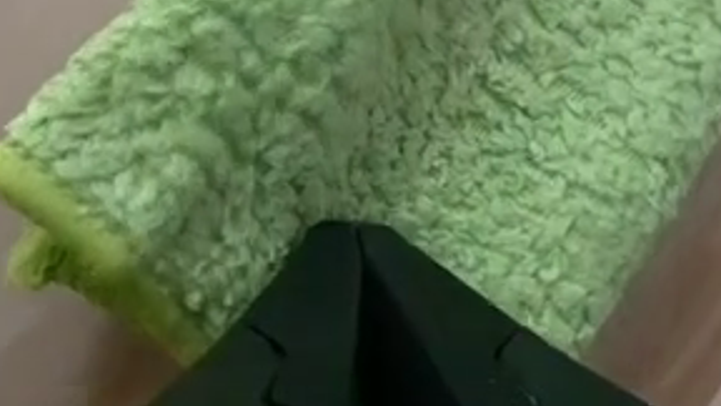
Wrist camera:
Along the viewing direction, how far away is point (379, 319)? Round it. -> 9 centimeters
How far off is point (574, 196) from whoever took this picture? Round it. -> 11 centimeters
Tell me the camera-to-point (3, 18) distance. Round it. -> 10 centimeters
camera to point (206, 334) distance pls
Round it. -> 10 centimeters
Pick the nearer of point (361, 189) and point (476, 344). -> Point (476, 344)
